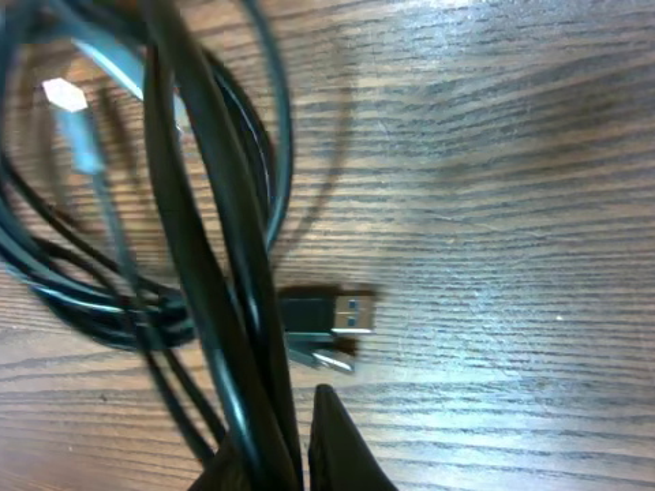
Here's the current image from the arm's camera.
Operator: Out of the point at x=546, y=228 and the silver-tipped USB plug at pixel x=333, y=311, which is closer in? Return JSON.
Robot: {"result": "point at x=546, y=228"}
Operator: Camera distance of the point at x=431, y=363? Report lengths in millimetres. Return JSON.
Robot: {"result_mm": 151}
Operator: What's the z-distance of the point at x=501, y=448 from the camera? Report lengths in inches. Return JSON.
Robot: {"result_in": 6}
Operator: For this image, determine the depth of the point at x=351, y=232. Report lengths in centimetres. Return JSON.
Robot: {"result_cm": 14}
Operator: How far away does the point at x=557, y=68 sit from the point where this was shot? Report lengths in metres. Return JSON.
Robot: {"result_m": 0.11}
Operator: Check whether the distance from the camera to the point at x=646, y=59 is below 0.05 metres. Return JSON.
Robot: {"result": false}
